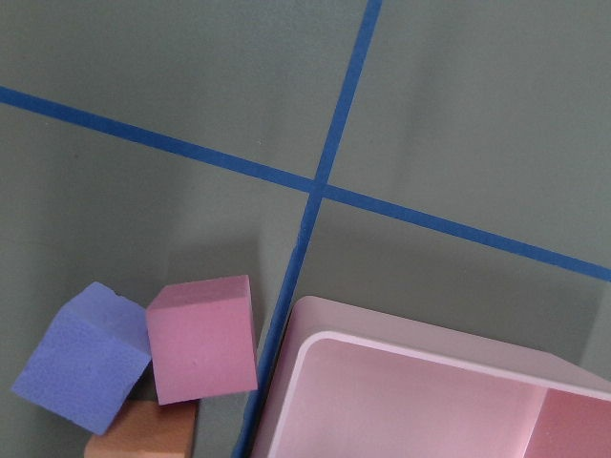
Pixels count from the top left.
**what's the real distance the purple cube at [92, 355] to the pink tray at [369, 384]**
The vector from the purple cube at [92, 355] to the pink tray at [369, 384] has a length of 0.199 meters.

